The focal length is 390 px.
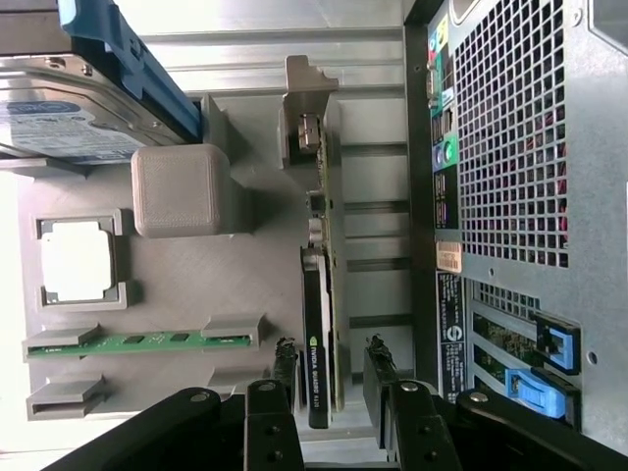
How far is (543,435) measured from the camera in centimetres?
8.3

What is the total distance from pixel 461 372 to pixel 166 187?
22.4 centimetres

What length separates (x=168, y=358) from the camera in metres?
0.261

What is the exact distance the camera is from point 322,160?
0.186m

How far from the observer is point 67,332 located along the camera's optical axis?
0.244 m

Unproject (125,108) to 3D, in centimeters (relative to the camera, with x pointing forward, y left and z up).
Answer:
(15.0, 7.4, 5.2)

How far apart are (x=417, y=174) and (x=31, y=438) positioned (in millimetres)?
323

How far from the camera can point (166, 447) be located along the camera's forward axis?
0.083 m

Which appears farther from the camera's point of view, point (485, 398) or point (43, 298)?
point (43, 298)

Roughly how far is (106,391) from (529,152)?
0.285 metres

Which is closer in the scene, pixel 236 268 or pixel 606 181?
pixel 606 181

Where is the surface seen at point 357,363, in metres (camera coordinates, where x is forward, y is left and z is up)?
(0.270, -0.031, -0.087)

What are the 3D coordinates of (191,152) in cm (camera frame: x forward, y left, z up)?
(12.0, 3.8, 2.7)

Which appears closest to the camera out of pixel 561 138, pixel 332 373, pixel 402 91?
pixel 561 138

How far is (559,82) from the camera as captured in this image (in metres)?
0.128

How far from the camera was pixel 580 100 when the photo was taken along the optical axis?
0.389 ft

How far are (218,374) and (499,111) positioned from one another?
22.6 cm

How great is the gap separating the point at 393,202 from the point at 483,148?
89mm

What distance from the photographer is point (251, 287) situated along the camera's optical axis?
262mm

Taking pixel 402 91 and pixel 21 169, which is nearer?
pixel 21 169

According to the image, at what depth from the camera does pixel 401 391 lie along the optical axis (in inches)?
4.07

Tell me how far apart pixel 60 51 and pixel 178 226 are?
0.192 ft

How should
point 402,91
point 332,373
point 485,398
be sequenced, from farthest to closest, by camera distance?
point 402,91 > point 332,373 > point 485,398
